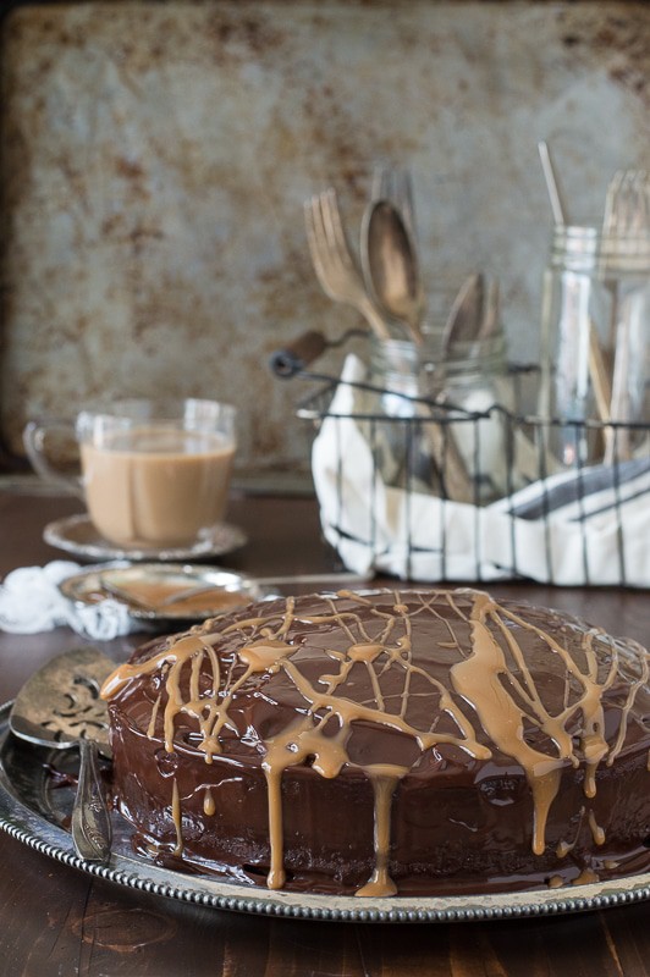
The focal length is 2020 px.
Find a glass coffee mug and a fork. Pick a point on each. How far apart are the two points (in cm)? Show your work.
Glass coffee mug: at (146, 468), depth ~ 128.3 cm
Fork: at (339, 259), depth ~ 134.4 cm
Difference across the image ~ 18.6 cm
Depth difference = 134.4 - 128.3 = 6.1 cm
Straight-line distance = sqrt(difference across the image**2 + depth difference**2) = sqrt(18.6**2 + 6.1**2) = 19.6 cm
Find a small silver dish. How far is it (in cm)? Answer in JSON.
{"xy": [164, 590], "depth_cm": 117.5}
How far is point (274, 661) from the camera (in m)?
0.866
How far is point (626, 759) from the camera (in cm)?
84.5
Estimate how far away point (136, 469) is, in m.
1.283
